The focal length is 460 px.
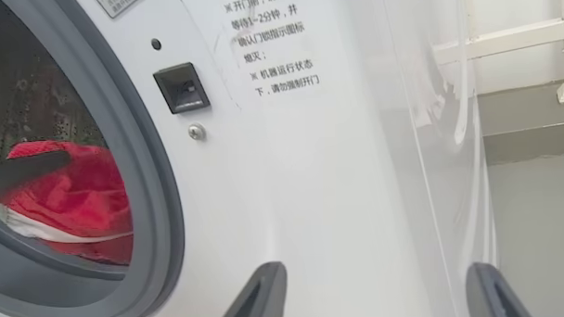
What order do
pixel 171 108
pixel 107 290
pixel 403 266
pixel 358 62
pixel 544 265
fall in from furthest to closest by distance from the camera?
pixel 544 265 → pixel 107 290 → pixel 171 108 → pixel 403 266 → pixel 358 62

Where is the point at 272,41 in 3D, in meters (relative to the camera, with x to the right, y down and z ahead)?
(-0.002, -0.044, 0.181)

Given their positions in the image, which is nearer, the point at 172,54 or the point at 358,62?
the point at 358,62

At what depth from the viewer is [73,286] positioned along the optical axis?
1.380ft

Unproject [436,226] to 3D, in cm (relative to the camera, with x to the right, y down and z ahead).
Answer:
(8.5, 3.7, 23.7)

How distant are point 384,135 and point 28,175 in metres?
0.252

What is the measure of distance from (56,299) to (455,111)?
1.218 ft

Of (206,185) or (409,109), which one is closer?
(409,109)

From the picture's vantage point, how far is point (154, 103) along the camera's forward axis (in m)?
0.245

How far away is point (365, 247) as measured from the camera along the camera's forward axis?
0.690 ft

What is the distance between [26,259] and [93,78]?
287mm

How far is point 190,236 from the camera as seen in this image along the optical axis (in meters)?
0.286

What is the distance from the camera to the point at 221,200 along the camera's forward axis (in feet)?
0.853

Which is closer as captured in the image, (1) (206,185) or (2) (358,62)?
(2) (358,62)

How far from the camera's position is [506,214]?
0.771 m

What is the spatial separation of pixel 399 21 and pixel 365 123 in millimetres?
60

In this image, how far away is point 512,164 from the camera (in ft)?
2.977

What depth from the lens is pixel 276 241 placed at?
0.233m

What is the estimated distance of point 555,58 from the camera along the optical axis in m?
0.915

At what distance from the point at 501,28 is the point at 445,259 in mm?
820

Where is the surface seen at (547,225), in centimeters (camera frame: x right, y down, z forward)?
(45.5, 11.3, 71.0)

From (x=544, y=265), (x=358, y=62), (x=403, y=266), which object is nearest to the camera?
(x=358, y=62)

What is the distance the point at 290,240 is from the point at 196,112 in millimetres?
78
